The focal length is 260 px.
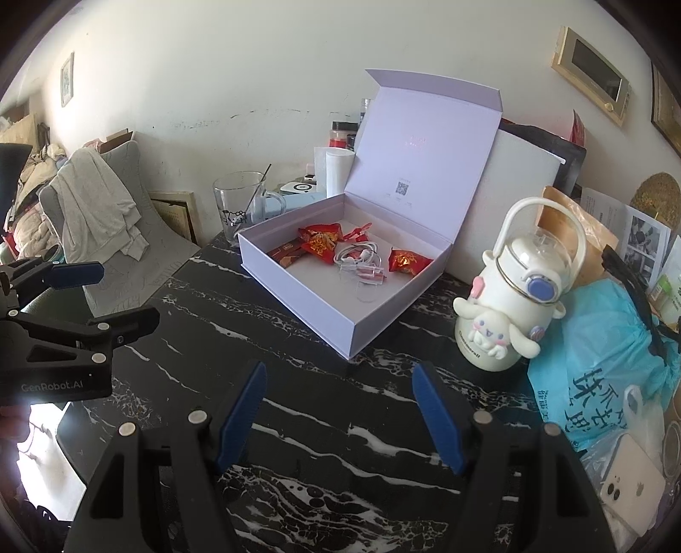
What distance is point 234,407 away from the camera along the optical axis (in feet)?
0.25

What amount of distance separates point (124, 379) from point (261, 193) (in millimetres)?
323

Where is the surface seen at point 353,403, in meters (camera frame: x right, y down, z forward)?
(0.015, 0.107, 0.240)

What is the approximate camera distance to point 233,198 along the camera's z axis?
341mm

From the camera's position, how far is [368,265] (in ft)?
1.19

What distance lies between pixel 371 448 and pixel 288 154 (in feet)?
2.25

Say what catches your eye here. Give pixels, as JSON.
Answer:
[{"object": "white cable", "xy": [356, 255]}]

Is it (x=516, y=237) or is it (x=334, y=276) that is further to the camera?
(x=334, y=276)

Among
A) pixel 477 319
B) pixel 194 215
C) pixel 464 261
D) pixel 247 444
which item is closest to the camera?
pixel 247 444

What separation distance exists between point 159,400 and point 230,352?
10.2 centimetres

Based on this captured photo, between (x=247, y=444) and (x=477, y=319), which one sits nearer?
(x=247, y=444)

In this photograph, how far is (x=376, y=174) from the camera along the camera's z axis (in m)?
0.41

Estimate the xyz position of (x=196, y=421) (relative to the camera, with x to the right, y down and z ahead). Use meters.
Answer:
(-0.045, 0.040, 0.067)

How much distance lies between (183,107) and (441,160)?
2.735 ft

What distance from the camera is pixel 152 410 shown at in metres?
0.20

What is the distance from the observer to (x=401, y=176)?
379 mm

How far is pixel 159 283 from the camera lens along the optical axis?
71.2cm

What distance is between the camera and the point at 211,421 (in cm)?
6.9
